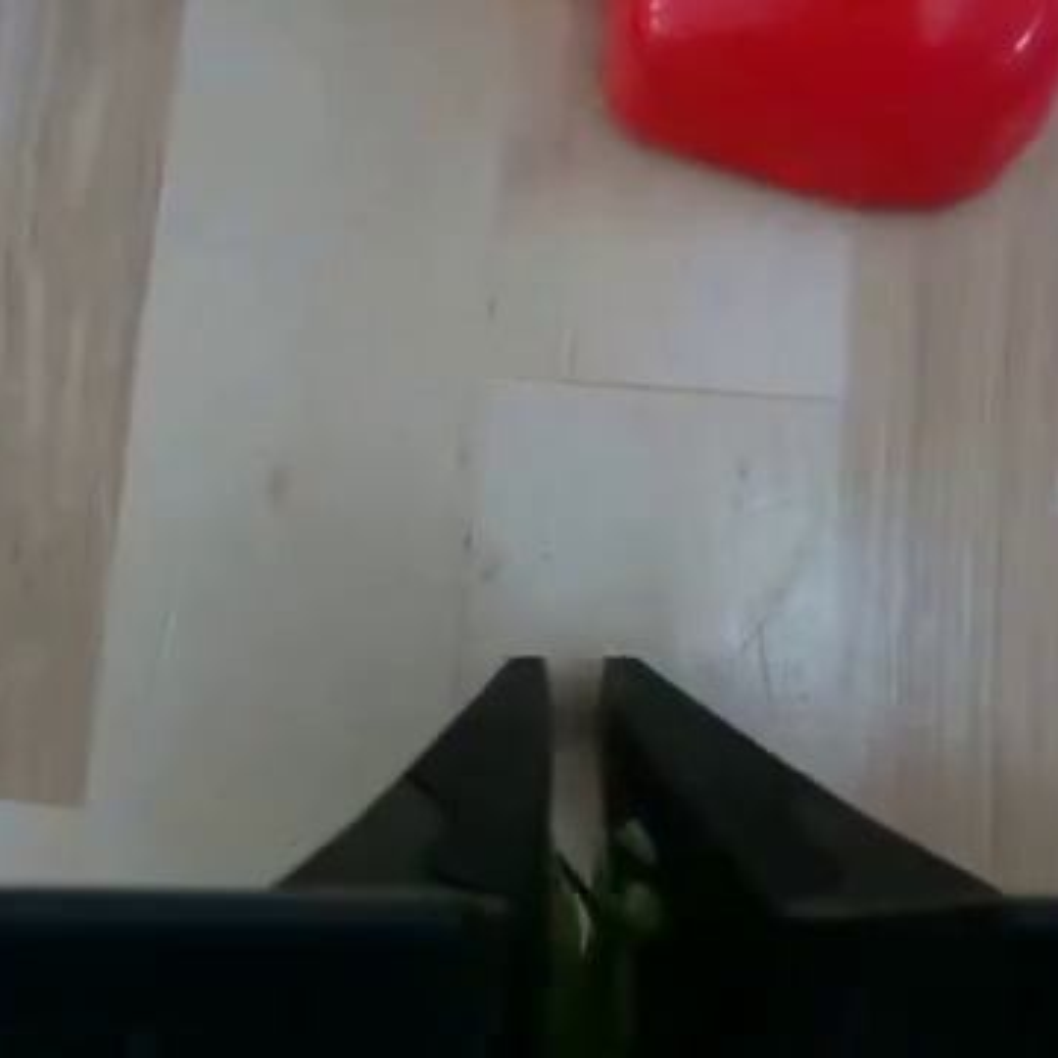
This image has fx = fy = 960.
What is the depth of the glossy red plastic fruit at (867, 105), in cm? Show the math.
Actual size ≈ 4.9 cm
Edge pixels: (609, 105), (1053, 105)
Apparent size = 1053 - 609 = 444 px
Distance = focal length * actual size / apparent size = 960 * 4.9 / 444 = 10.6 cm
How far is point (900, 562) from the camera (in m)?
0.112
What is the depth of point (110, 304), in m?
0.120
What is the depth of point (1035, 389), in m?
0.114
